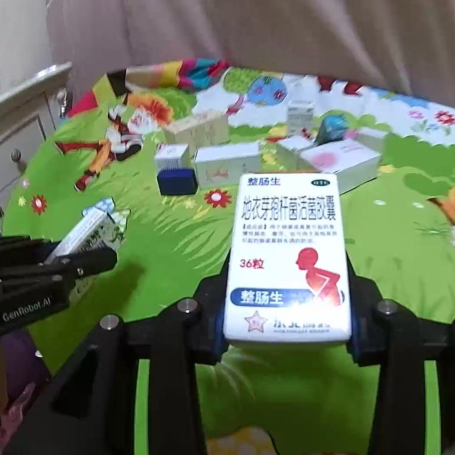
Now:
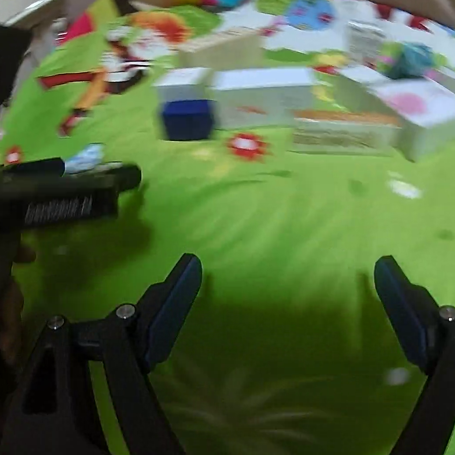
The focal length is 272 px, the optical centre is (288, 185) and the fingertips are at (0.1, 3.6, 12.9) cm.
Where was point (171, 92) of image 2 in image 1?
[161, 163]
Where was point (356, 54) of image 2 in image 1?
[293, 127]
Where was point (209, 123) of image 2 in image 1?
[190, 183]
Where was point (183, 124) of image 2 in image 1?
[172, 184]
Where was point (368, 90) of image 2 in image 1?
[297, 154]
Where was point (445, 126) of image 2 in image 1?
[354, 172]
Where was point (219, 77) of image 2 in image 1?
[196, 152]
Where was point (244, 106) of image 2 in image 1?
[214, 172]
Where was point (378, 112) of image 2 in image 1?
[305, 168]
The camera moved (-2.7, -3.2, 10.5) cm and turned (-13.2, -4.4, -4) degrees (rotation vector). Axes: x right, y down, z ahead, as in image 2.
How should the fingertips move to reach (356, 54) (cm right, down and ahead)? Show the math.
Same point in image 1: (293, 127)
Lens distortion: too large to triangulate
Estimated depth: about 27.1 cm
Right of the camera: about 7.5 cm
Down from the camera: about -14.5 cm
From the fingertips = (right, down, depth) - fingertips = (7.5, -14.5, 27.1) - (0.1, 3.6, 12.9) = (7.4, -18.1, 14.2) cm
Is that point where the fingertips would close? no
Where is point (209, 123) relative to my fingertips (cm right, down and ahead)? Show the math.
Same point in image 1: (190, 183)
Lens distortion: small
With the camera's turn undone = (190, 183) rotated by (13.2, 4.4, 4) degrees = (213, 114)
Parallax in y = 114 - 123 = -9 px, too small to triangulate
Estimated depth: about 21.4 cm
Right of the camera: about -6.6 cm
Down from the camera: about -5.1 cm
From the fingertips = (right, down, depth) - fingertips = (-6.6, -5.1, 21.4) - (0.1, 3.6, 12.9) = (-6.7, -8.7, 8.5) cm
Is that point where the fingertips would close? no
